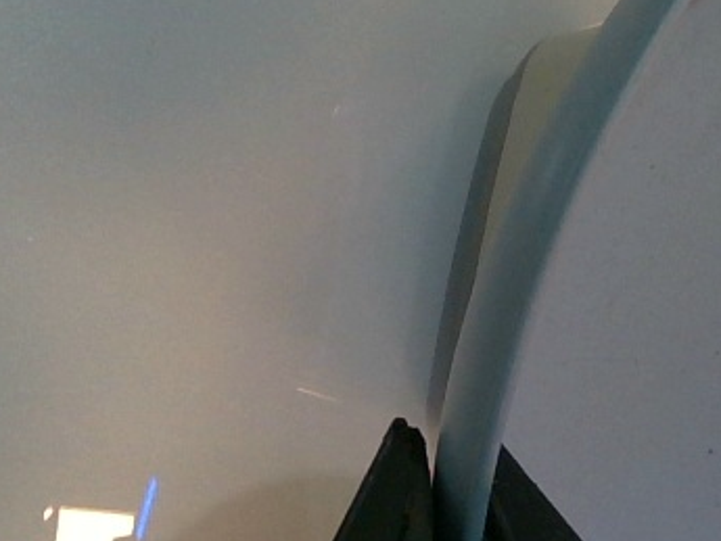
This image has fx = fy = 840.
distance from camera to the spot at pixel <170, 464>, in inches? Answer in JSON.
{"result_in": 15.0}
Give the depth of the spot at pixel <592, 59> relative to the camera. Answer in inches. Answer in JSON.
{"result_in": 3.3}
Give me the range from the camera to the spot at pixel <260, 205>. Answer in inches. Answer in JSON.
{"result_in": 15.8}
Next, the distance between the spot at pixel <170, 464> and the spot at pixel <42, 437>. Answer in inches. Answer in JSON.
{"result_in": 2.3}
Is it the case that the spot at pixel <42, 437> lies farther from the camera than the spot at pixel <383, 487>? Answer in JSON.
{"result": true}
Which one is closer up, the spot at pixel <536, 224> or the spot at pixel <235, 466>? Answer in JSON.
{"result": "spot at pixel <536, 224>"}
